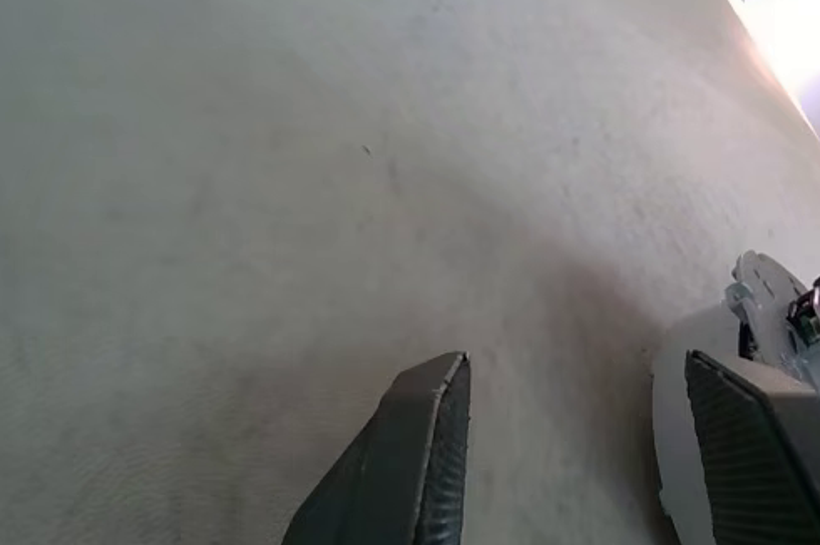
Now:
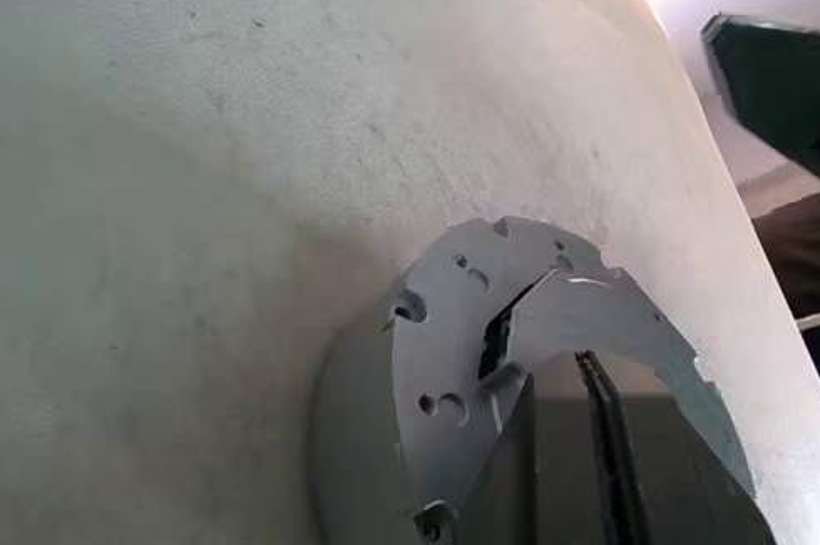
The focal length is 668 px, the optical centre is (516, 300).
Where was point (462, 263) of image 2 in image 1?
moved
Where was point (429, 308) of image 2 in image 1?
moved
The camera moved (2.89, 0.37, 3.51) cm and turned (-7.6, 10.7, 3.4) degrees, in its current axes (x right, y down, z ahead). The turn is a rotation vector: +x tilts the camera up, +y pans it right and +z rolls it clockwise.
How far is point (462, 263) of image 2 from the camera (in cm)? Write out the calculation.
In image 1: it moved, so can't triangulate
Depth ≈ 12.5 cm
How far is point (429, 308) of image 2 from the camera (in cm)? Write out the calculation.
In image 1: it moved, so can't triangulate
Depth ≈ 11.0 cm
